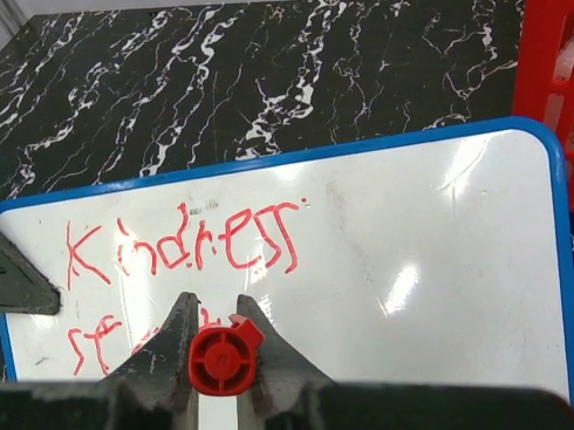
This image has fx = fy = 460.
| the red-ended marker width | 13 millimetres |
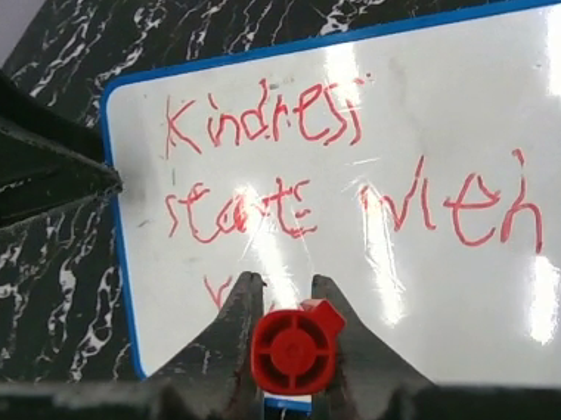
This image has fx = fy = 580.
| the red marker width | 14 millimetres |
